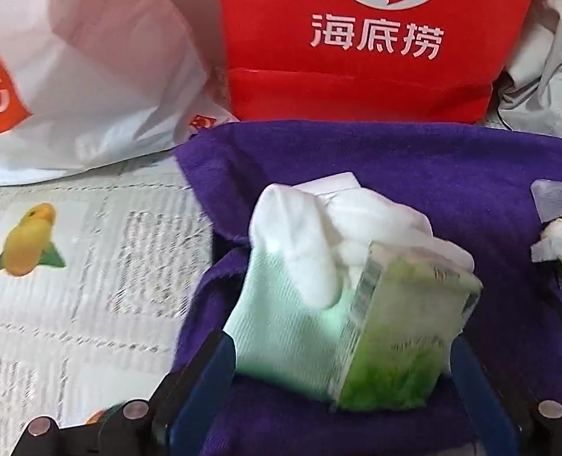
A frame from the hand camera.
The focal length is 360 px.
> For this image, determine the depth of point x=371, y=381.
~14 cm
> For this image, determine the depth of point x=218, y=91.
~30 cm
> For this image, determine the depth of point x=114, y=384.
~18 cm
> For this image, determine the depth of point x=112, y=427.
~7 cm
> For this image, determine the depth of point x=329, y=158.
~26 cm
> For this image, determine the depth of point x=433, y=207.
~25 cm
